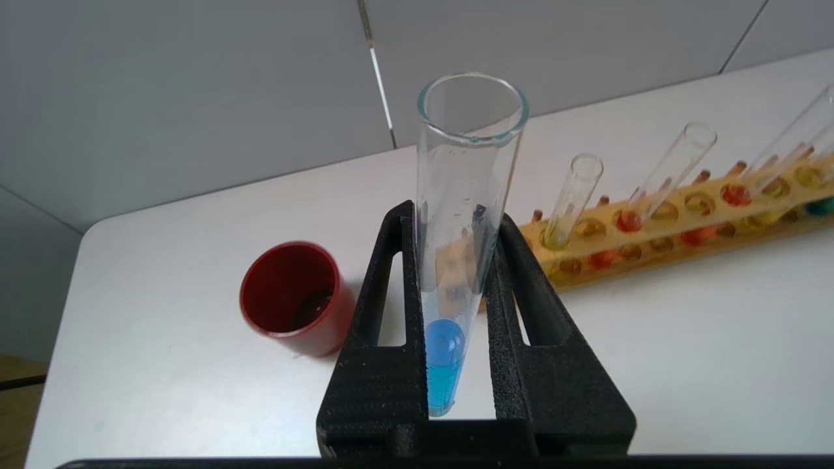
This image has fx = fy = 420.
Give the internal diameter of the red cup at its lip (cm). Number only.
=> 8
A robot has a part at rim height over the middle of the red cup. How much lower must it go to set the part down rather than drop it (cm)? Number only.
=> 9
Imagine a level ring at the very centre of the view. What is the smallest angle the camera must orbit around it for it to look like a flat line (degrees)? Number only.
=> 60
